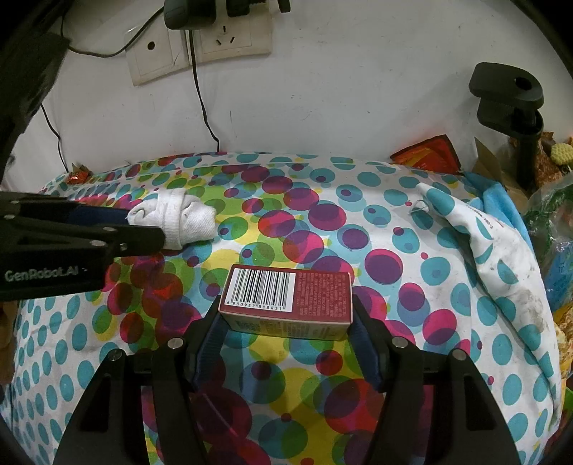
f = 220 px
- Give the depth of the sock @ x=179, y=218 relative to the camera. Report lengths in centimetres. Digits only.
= 13.3
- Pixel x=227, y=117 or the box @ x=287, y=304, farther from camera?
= pixel x=227, y=117
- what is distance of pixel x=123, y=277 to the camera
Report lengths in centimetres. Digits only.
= 13.9
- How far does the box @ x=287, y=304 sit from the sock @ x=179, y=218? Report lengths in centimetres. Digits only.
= 9.1
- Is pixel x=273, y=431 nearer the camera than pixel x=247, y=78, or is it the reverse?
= pixel x=273, y=431
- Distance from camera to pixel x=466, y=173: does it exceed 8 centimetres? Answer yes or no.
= yes
